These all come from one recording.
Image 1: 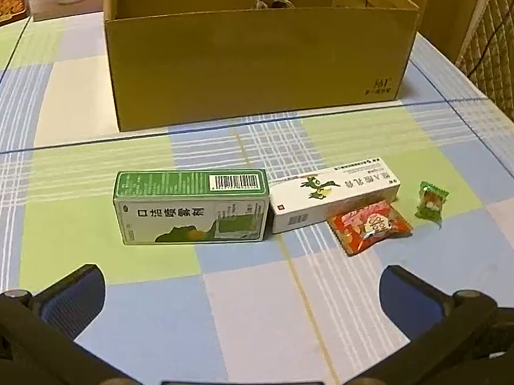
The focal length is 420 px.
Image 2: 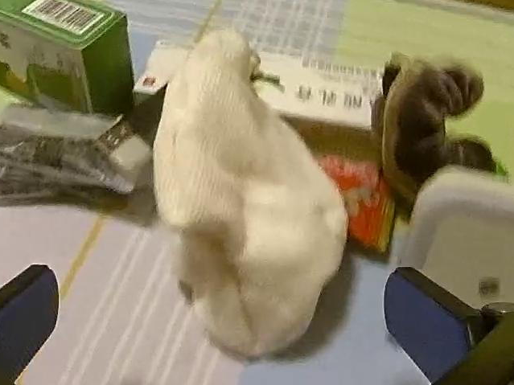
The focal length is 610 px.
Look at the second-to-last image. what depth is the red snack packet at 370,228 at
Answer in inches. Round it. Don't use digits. fourteen inches
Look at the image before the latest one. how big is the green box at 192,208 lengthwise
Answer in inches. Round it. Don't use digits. five inches
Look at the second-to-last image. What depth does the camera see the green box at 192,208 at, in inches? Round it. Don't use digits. twelve inches
